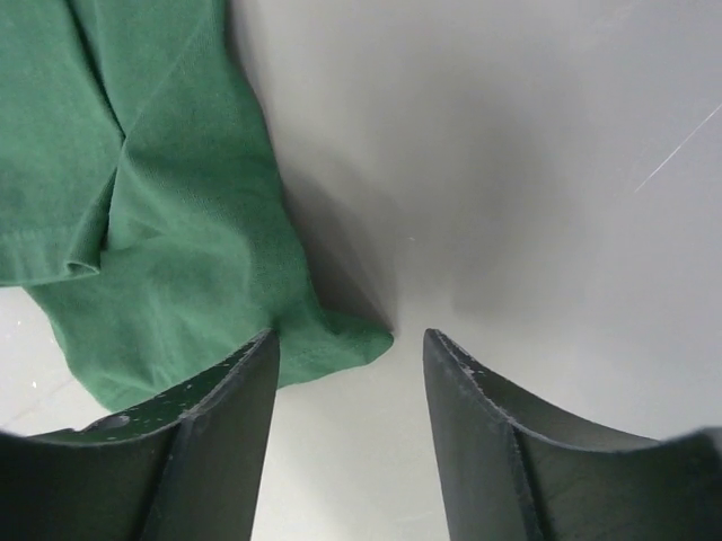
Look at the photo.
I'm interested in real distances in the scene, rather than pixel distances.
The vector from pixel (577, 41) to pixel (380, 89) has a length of 2.3 in.
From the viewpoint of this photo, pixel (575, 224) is 5.3 in away.
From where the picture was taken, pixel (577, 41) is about 4.7 in away.
